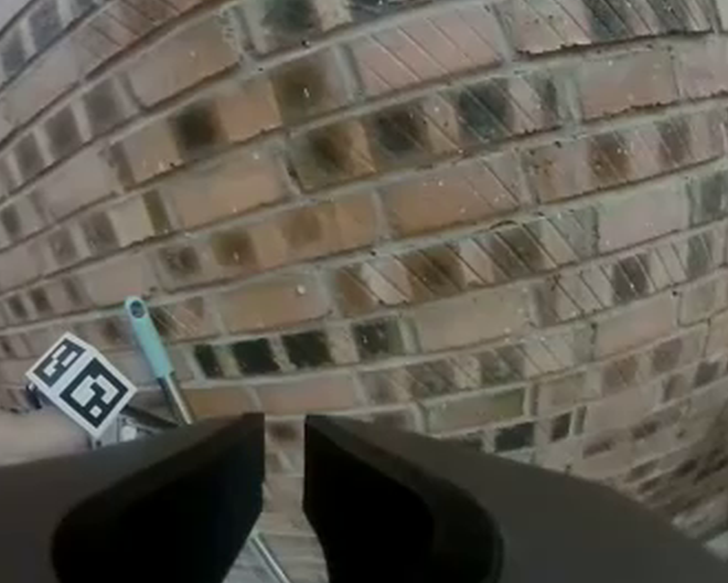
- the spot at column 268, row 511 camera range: 19.8 in
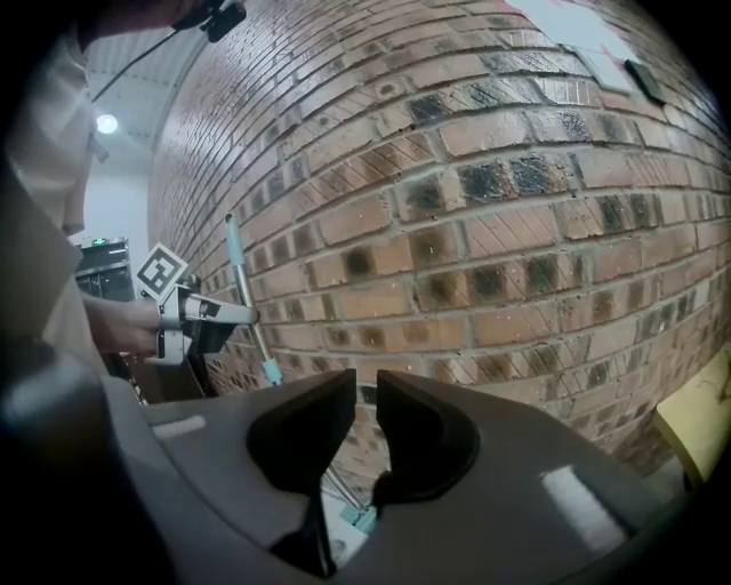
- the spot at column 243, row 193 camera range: 12.7 in
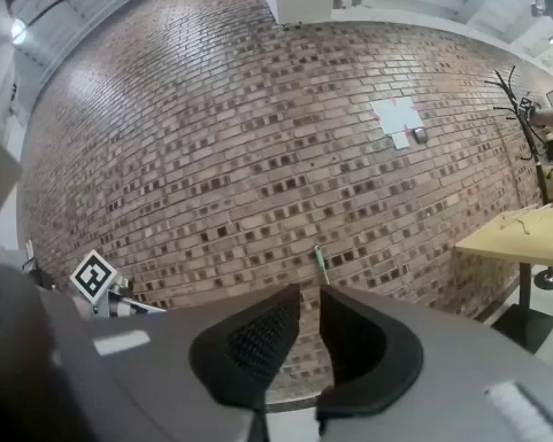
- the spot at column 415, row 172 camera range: 28.3 in
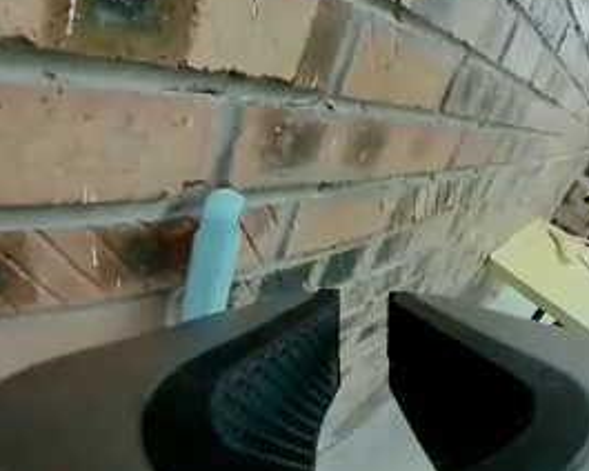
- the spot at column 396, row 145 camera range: 9.1 in
